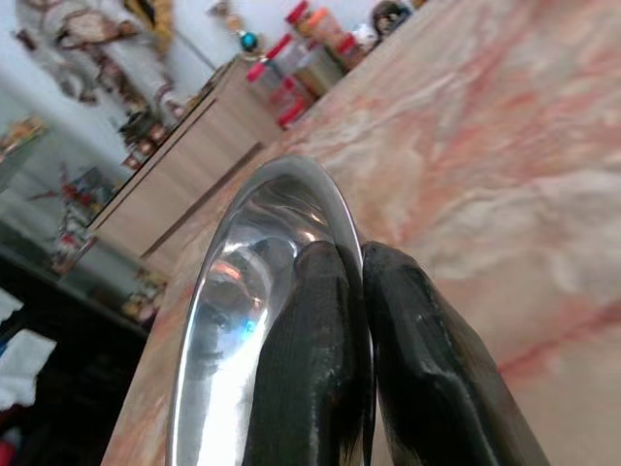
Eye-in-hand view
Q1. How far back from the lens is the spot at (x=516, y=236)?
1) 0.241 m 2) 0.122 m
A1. 1

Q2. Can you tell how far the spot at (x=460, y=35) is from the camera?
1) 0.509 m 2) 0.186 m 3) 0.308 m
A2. 1

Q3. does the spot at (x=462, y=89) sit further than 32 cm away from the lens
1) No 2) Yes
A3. 2

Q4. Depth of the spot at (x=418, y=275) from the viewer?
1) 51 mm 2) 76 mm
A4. 2

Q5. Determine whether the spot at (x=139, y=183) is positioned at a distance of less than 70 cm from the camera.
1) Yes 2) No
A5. 2

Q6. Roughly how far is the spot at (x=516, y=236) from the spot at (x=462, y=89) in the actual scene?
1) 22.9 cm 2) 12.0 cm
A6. 1

